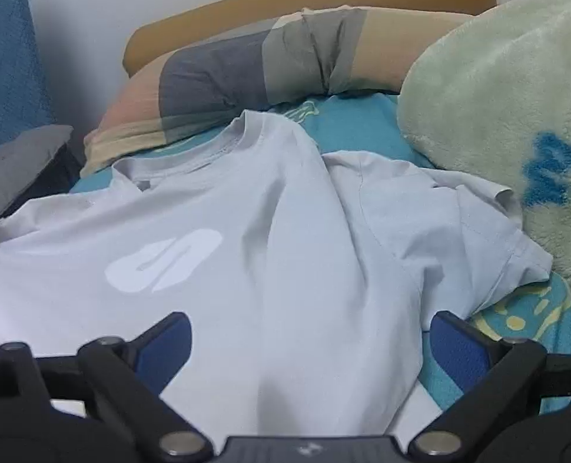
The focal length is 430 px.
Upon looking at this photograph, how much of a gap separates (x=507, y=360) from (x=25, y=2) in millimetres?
1131

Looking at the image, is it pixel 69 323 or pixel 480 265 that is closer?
pixel 480 265

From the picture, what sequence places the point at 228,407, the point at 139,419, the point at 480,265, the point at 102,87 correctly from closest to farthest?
the point at 139,419, the point at 228,407, the point at 480,265, the point at 102,87

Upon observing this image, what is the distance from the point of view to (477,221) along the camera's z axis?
0.829 ft

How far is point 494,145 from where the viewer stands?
27.1 centimetres

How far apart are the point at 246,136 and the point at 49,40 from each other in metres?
0.975

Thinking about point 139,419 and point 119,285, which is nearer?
point 139,419

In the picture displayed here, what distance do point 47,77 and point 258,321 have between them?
1.189 meters

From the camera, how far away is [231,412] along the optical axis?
0.647 feet

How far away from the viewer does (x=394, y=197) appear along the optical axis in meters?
0.322

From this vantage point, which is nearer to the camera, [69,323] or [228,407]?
[228,407]

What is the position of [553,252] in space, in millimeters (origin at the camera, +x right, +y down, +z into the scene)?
(168, 15, 239)

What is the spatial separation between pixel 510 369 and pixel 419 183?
0.272 m

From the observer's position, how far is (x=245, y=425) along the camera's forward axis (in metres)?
0.190

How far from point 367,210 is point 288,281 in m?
0.096

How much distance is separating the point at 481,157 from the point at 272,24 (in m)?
0.492

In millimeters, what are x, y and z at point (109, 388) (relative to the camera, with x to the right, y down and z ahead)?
(-33, 29, 72)

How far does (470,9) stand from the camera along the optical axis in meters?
0.769

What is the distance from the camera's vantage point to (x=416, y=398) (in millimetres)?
187

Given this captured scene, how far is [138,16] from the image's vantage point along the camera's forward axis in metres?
0.970

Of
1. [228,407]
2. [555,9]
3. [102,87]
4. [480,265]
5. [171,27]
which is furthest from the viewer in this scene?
[102,87]

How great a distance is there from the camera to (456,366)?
0.113 metres

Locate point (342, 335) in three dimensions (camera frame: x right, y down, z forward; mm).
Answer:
(28, 51, 211)
